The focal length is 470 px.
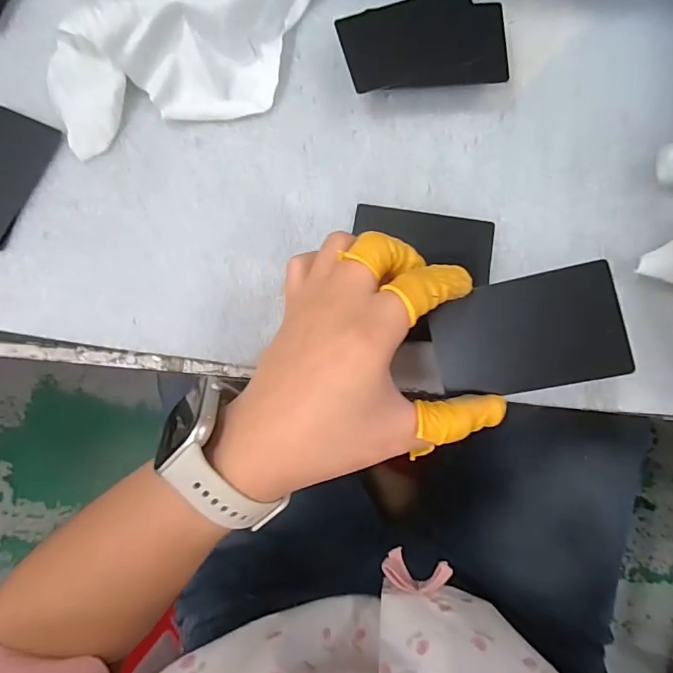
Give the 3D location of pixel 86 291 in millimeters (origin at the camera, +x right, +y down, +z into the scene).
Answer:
(-154, -29, 290)

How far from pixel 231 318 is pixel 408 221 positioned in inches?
4.89

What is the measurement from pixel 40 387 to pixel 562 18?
45.42 inches

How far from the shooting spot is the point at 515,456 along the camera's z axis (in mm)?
385

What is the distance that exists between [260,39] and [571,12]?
206mm

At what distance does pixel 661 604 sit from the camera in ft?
3.104

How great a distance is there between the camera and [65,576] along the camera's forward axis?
0.778 feet

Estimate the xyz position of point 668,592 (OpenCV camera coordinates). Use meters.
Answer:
(0.658, 0.502, 0.942)

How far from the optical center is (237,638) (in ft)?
0.820

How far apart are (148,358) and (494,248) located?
22.3cm

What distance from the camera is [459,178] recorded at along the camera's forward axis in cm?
28.5

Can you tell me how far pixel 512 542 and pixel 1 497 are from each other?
1122 millimetres

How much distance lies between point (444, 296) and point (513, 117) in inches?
6.24

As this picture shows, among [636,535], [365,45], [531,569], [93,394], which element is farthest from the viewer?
[93,394]

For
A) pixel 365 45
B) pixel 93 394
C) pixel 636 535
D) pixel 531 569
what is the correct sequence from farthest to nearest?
pixel 93 394, pixel 636 535, pixel 531 569, pixel 365 45

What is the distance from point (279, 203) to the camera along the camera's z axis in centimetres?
28.9

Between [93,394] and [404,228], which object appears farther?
[93,394]

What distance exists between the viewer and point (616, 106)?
281 mm

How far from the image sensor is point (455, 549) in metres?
0.386

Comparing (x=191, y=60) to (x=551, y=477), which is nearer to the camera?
(x=191, y=60)

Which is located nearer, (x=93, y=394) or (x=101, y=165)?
(x=101, y=165)

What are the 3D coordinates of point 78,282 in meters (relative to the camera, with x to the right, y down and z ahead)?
(-0.159, -0.035, 0.291)

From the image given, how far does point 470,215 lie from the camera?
282 millimetres
